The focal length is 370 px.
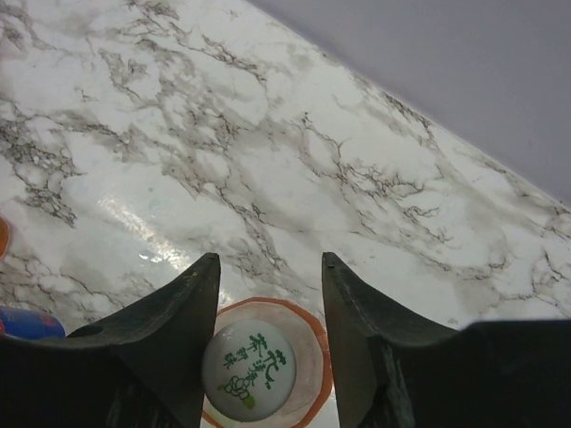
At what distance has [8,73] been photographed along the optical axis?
42.0 centimetres

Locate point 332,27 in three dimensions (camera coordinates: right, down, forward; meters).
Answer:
(0.053, -0.208, 0.410)

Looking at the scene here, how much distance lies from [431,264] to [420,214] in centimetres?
5.1

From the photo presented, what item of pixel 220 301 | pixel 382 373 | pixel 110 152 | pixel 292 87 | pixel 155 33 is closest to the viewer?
pixel 382 373

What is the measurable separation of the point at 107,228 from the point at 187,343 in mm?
299

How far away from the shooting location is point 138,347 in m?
0.067

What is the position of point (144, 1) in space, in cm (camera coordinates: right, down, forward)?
(-17.8, -26.8, 46.0)

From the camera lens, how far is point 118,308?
332 mm

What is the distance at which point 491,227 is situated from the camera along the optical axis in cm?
36.0

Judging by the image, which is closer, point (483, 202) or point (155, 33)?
point (483, 202)

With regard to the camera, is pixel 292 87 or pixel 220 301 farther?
pixel 292 87

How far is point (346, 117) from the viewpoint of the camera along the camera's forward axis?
1.321 ft

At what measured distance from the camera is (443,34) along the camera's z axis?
325 millimetres

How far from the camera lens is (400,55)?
0.375 m

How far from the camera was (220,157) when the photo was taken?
1.263 ft

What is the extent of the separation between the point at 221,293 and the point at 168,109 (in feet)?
0.692

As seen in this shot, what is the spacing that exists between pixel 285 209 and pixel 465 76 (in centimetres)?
21.0

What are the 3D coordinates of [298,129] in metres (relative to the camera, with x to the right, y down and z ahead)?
(0.014, -0.091, 0.397)

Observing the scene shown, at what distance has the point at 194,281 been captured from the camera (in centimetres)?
11.0

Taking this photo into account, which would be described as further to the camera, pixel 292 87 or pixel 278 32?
pixel 278 32

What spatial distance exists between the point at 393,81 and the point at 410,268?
207 millimetres

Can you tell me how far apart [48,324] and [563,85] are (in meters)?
0.454

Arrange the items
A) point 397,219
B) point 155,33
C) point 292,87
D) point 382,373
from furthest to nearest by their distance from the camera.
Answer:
point 155,33 → point 292,87 → point 397,219 → point 382,373
